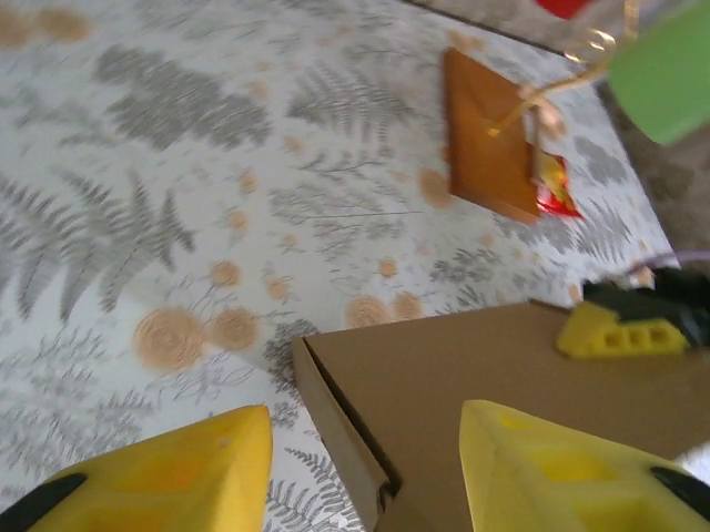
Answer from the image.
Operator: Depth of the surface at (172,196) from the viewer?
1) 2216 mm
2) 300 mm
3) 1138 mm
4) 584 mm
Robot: 2)
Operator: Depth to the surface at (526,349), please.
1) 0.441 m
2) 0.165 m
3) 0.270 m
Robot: 3)
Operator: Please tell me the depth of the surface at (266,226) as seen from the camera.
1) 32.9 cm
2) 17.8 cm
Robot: 1)
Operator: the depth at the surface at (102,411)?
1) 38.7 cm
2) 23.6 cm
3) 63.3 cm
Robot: 2)
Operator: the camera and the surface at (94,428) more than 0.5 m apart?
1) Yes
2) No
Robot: 2)
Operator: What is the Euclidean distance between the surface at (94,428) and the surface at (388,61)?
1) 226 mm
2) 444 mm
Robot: 2)
